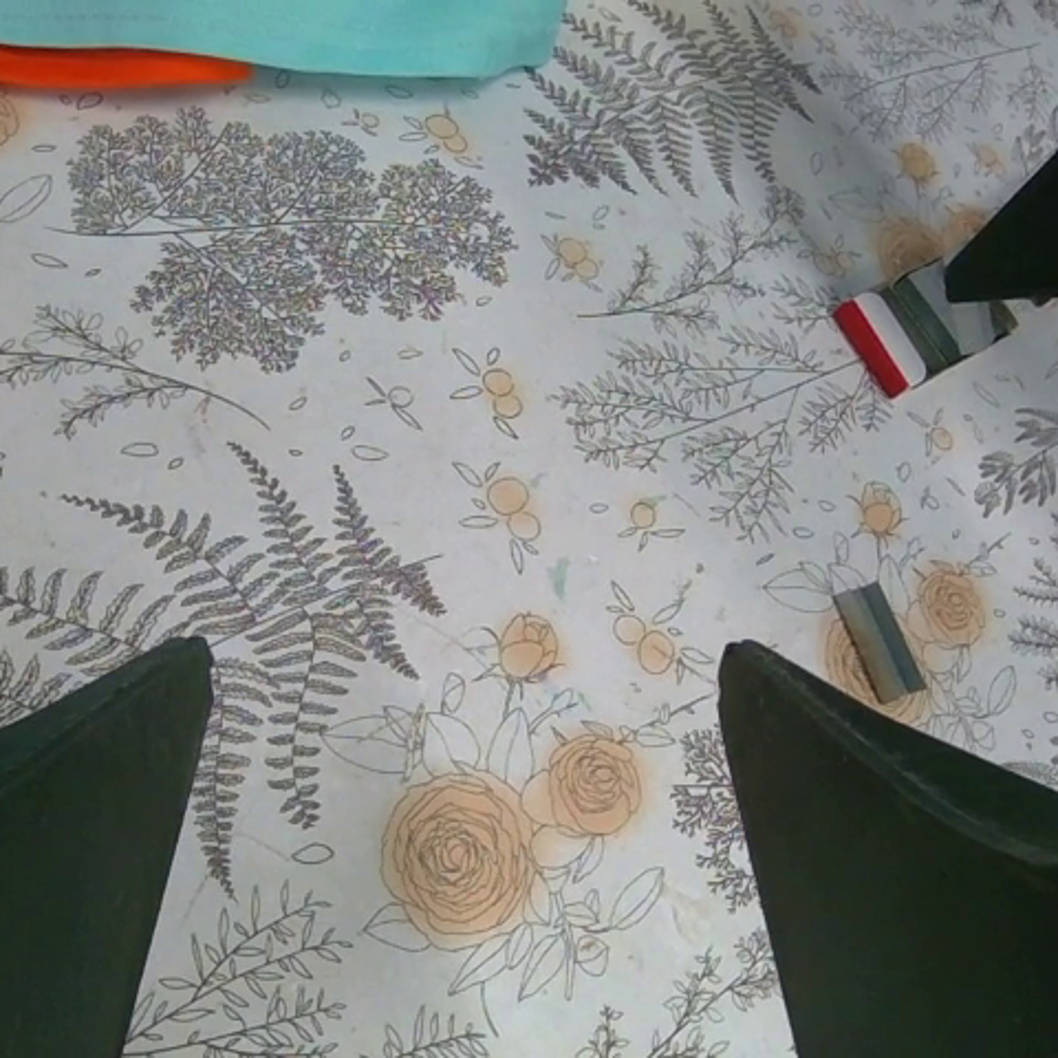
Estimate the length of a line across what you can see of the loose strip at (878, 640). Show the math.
Actual size ≈ 3.4 cm
Edge pixels: (856, 590), (903, 695)
Apparent size = √((903 − 856)² + (695 − 590)²) = 115 px
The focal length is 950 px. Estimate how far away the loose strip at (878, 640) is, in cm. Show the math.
Distance = focal length × actual size / apparent size = 950 × 3.4 / 115 = 28.1 cm
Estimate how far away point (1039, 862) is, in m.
0.067
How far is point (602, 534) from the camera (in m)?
0.276
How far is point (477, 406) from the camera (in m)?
0.277
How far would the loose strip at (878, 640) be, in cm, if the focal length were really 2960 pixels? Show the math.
Distance = focal length × actual size / apparent size = 2960 × 3.4 / 115 = 87.5 cm
